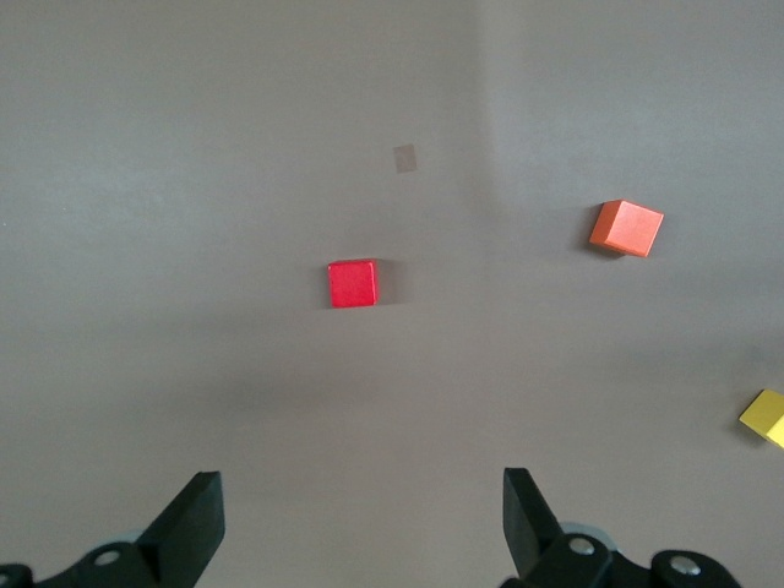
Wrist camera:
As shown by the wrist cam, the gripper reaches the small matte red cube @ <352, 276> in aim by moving up.
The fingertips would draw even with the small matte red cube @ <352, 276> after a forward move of thirty-seven centimetres.
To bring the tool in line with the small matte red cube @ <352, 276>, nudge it left.
